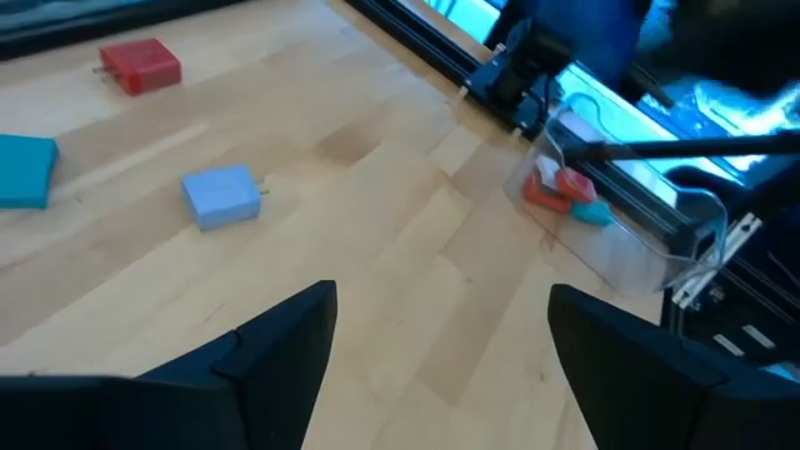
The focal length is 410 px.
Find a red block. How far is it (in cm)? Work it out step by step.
Location: (143, 66)
Edge pixels: (137, 42), (145, 91)
Size in the image = √((145 - 137)² + (91 - 42)²) = 50 px
Real size ≈ 5.3 cm
Distance from the camera = focal length × real size / size in the image = 410 × 5.3 / 50 = 43.5 cm
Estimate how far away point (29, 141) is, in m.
0.327
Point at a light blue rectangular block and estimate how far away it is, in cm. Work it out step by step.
Location: (220, 189)
Edge pixels: (189, 204), (257, 187)
Size in the image = √((257 - 189)² + (204 - 187)²) = 70 px
Real size ≈ 5.8 cm
Distance from the camera = focal length × real size / size in the image = 410 × 5.8 / 70 = 34.0 cm
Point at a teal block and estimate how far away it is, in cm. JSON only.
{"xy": [29, 154], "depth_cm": 32.1}
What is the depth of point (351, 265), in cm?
39.5
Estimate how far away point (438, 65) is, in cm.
65.5
